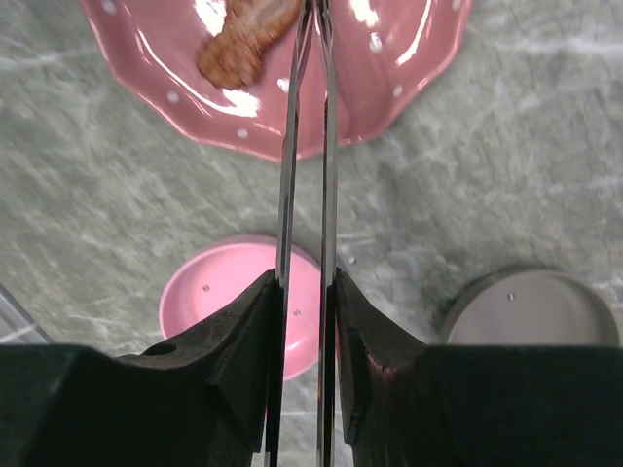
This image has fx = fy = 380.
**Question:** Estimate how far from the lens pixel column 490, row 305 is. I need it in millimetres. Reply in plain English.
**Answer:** From where the picture was taken, pixel column 490, row 305 is about 252 millimeters away.

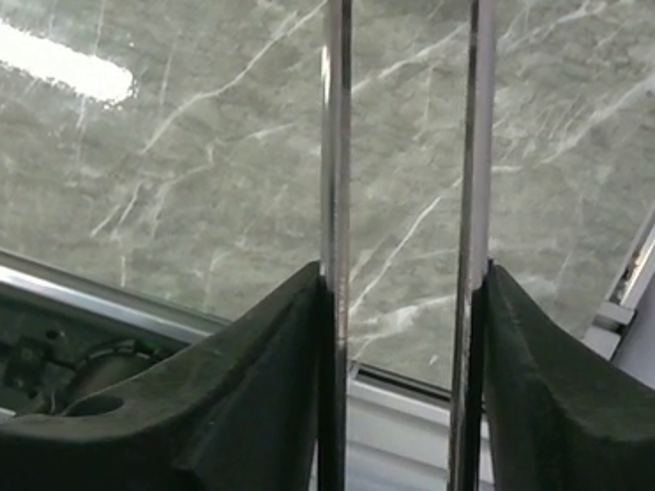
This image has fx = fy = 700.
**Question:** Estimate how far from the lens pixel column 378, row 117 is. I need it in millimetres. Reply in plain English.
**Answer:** From where the picture was taken, pixel column 378, row 117 is about 369 millimeters away.

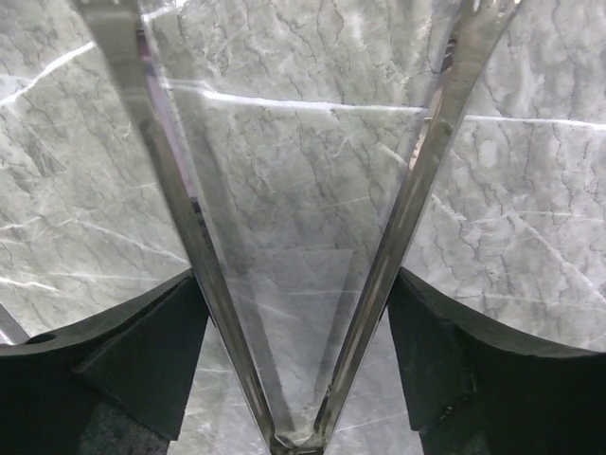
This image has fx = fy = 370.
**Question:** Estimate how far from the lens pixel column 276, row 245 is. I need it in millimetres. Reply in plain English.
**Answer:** From where the picture was taken, pixel column 276, row 245 is about 147 millimeters away.

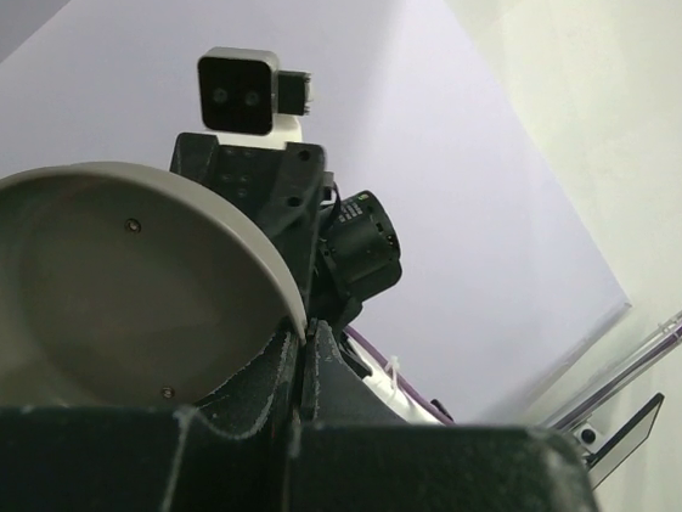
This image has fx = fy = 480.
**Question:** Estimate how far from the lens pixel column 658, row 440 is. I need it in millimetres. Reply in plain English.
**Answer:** From where the picture was taken, pixel column 658, row 440 is about 892 millimeters away.

